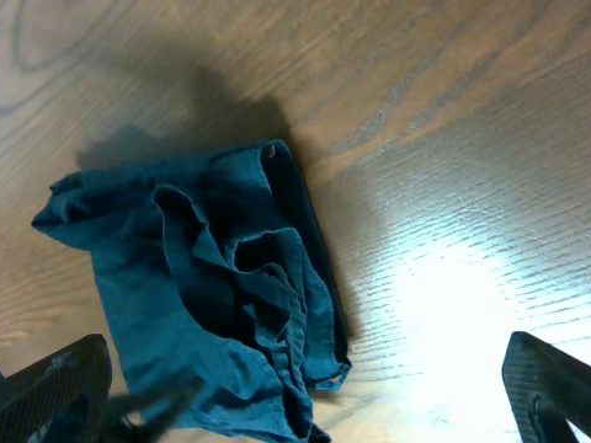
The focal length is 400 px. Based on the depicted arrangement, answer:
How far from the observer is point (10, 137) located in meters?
0.448

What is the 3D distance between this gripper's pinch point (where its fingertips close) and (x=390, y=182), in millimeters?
197

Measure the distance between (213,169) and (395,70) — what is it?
14.1 cm

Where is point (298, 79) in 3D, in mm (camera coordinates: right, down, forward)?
(2, -99, 277)

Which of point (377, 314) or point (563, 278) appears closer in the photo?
point (563, 278)

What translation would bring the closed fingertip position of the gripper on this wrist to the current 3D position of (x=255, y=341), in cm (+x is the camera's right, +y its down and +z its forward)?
(-3.2, 5.8, 21.3)

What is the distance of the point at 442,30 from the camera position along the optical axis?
0.228 meters

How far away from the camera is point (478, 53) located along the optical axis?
224mm

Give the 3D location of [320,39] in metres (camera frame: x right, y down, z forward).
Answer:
(0.017, -0.120, 0.261)

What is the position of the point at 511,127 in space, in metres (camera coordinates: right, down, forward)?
(0.126, -0.055, 0.228)

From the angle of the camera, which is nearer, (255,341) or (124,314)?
(255,341)

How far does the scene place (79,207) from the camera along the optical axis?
0.336 metres

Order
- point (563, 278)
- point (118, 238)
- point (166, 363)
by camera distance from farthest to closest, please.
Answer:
point (166, 363) > point (118, 238) > point (563, 278)

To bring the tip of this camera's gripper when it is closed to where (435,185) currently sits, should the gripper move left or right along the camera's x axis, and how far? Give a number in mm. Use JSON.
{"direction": "right", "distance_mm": 89}

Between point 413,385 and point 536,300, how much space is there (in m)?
0.120

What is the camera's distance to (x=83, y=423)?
0.086 metres

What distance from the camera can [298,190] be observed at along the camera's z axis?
29.1cm

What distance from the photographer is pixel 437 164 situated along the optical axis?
25.4 centimetres

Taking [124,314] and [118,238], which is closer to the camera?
[118,238]

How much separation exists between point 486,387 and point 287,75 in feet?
0.879

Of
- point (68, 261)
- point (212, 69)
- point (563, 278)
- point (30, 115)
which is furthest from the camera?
point (68, 261)

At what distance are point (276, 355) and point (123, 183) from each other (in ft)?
0.620

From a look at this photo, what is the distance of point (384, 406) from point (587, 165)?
0.241m

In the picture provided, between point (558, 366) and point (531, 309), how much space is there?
211 millimetres

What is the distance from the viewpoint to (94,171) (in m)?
0.369

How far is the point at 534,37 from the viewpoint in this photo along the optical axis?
0.209 m

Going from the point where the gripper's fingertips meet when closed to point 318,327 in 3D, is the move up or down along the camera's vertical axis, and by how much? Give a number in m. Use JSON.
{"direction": "down", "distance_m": 0.044}
